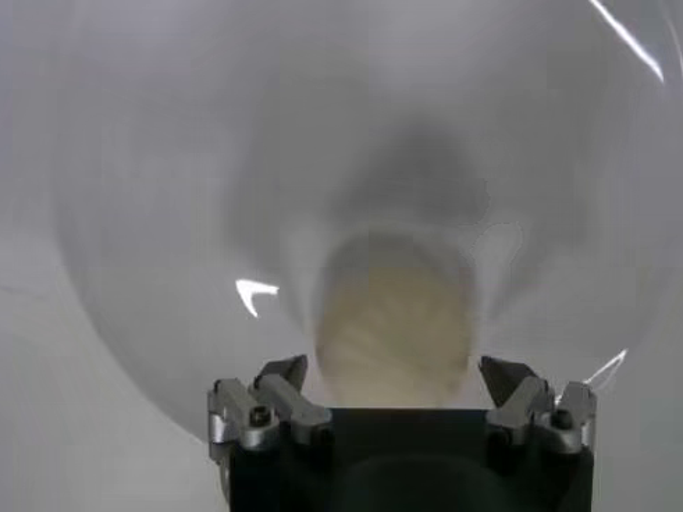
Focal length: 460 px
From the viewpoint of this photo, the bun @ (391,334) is 25.2cm away.
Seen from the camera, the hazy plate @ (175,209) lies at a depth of 24.1cm.
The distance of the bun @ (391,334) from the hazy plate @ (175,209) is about 13.2cm.
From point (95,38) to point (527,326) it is 26.9cm.
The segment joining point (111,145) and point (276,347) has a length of 13.3cm.
